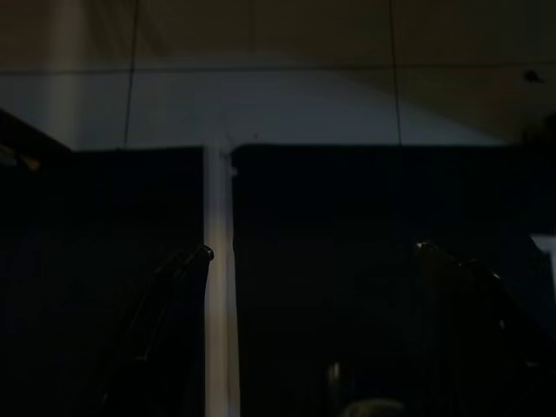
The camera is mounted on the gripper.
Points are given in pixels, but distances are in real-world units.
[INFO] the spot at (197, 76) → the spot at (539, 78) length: 76.4 centimetres
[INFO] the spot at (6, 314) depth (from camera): 65.5 centimetres
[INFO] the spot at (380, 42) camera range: 79.7 centimetres
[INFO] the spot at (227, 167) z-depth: 72.1 centimetres
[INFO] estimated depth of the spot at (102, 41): 80.0 centimetres
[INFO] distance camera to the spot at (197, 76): 77.7 centimetres
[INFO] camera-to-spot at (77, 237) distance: 68.9 centimetres
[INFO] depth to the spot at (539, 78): 78.3 centimetres
